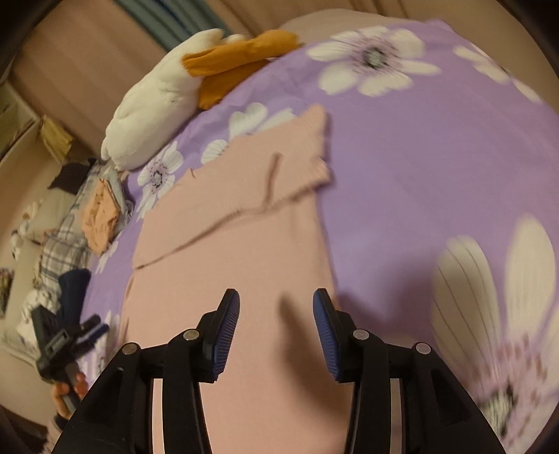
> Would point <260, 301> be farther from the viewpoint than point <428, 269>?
Yes
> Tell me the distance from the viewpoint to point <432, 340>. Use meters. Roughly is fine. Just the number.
0.10
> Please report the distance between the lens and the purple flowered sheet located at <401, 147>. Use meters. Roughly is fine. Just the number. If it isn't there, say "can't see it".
0.17
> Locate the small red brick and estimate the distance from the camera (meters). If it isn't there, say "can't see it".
can't see it
